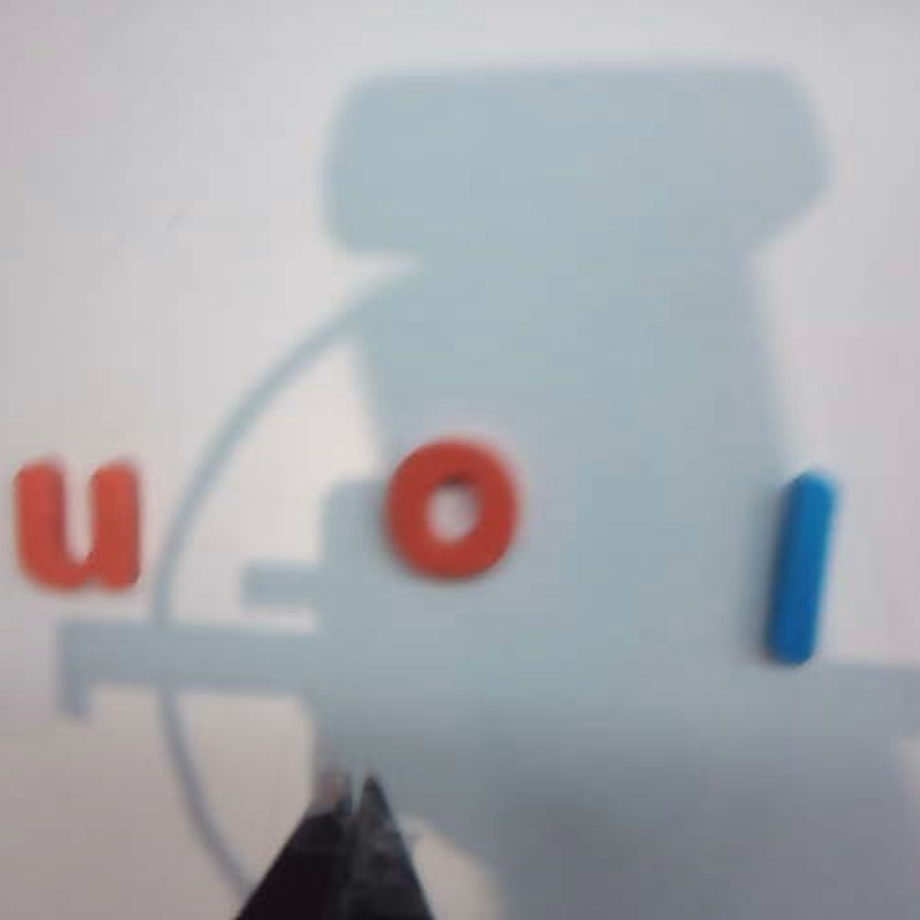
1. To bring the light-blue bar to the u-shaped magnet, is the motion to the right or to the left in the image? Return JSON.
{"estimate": "left"}
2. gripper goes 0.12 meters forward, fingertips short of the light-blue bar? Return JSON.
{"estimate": false}
